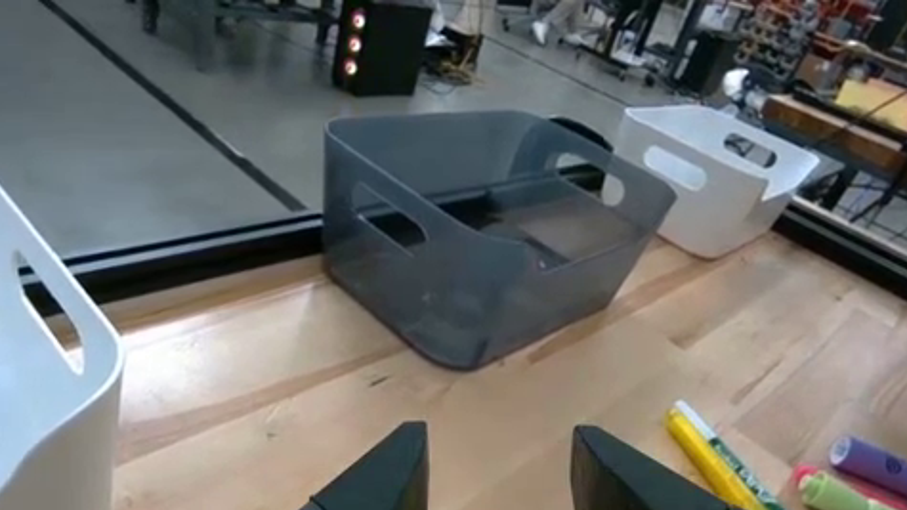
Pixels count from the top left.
**Question:** On which side of the yellow-green marker at pixel [720, 447], right or left as the camera sees it, should a brace go so it doesn't tip when the gripper pushes it sideways?
**Answer:** right

**Question:** If the lavender marker at pixel [860, 459] is pushed straight away from the yellow-green marker at pixel [720, 447], which way does the lavender marker at pixel [860, 459] slide in the image, right or left?
**Answer:** right

**Question:** Compared with the spot now at the image centre, does the lavender marker at pixel [860, 459] slip out of the picture later or earlier when the camera turns left?
**Answer:** earlier

